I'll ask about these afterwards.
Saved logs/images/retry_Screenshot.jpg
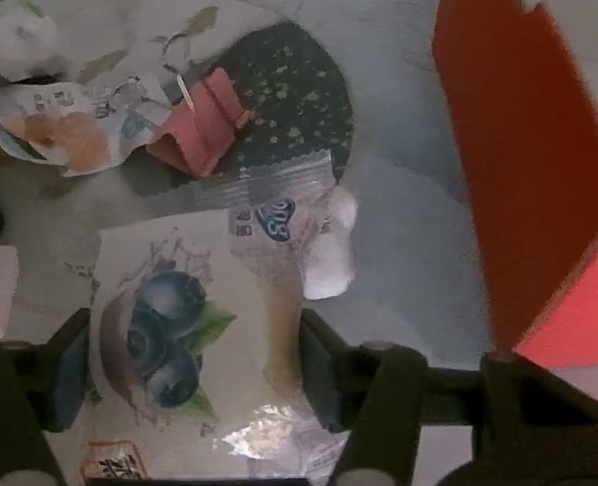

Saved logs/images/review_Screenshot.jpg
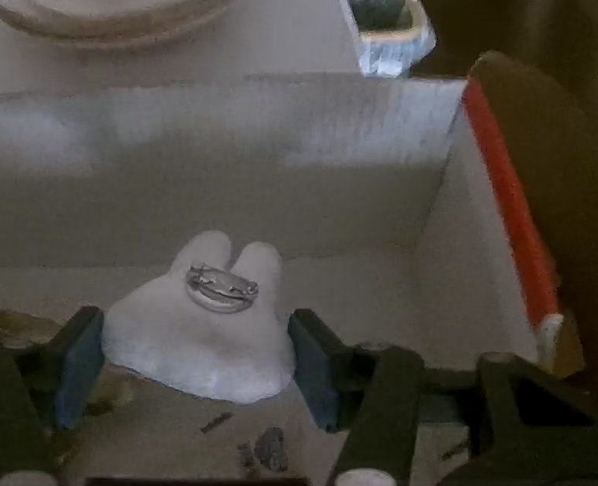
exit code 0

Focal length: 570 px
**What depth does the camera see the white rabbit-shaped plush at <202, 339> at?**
0.121 m.

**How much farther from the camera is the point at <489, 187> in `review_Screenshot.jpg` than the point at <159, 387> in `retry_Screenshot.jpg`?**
0.043 m.

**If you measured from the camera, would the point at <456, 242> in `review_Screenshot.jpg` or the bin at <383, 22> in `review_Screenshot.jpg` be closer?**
The point at <456, 242> in `review_Screenshot.jpg`.

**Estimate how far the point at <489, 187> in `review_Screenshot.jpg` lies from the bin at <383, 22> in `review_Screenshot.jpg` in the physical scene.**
0.983 m.

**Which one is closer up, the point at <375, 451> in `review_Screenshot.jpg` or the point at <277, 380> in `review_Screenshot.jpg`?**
The point at <375, 451> in `review_Screenshot.jpg`.

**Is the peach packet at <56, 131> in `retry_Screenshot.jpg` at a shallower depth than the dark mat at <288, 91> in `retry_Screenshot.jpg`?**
Yes.

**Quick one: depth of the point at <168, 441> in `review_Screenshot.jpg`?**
0.202 m.

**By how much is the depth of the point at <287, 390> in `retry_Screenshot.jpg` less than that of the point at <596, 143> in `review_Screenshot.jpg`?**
0.131 m.

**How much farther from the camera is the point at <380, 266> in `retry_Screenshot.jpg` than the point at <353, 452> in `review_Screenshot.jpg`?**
0.179 m.

